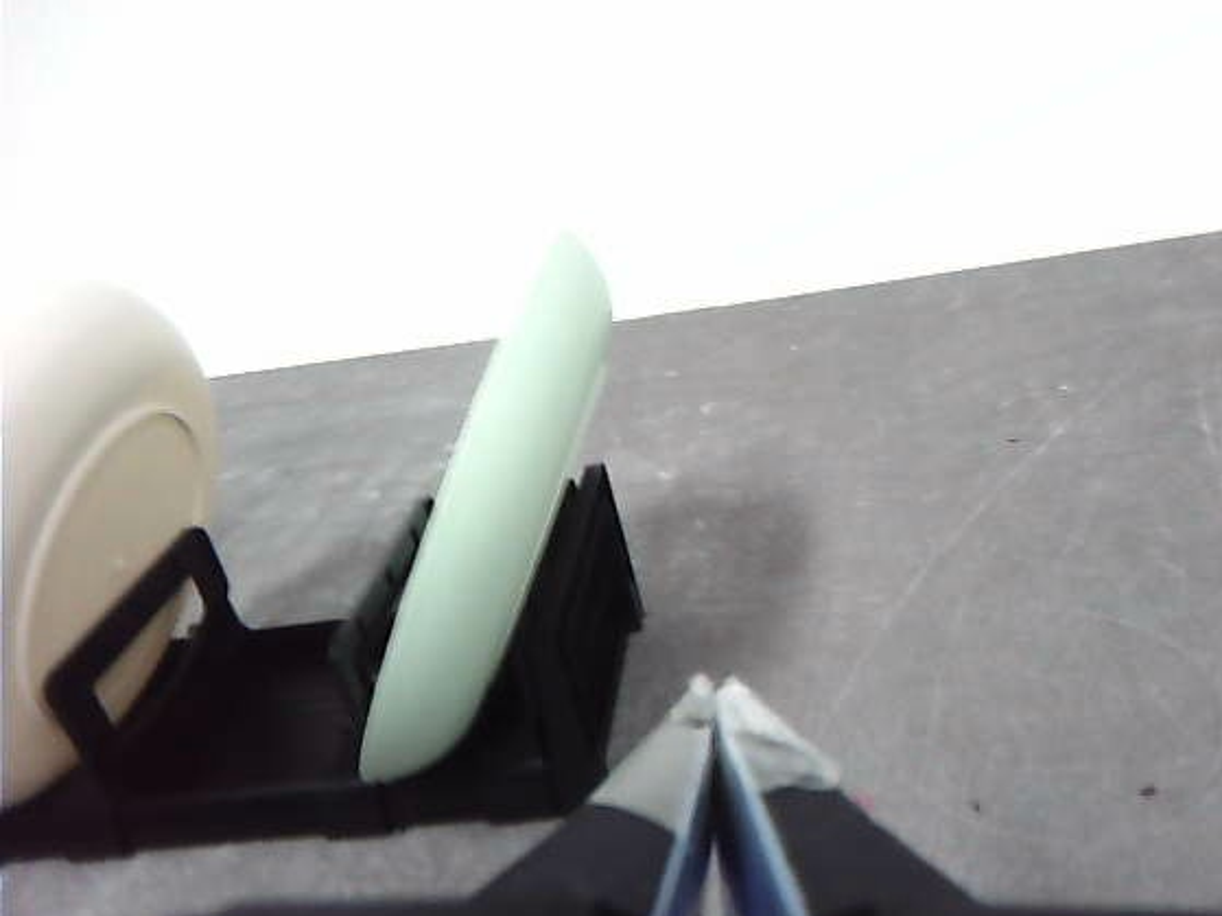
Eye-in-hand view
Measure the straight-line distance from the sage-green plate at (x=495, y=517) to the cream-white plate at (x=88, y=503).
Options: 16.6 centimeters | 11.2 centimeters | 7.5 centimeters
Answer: 16.6 centimeters
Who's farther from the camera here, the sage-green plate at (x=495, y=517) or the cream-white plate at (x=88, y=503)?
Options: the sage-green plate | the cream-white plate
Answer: the cream-white plate
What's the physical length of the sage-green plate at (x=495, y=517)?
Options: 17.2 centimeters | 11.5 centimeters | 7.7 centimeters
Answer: 17.2 centimeters
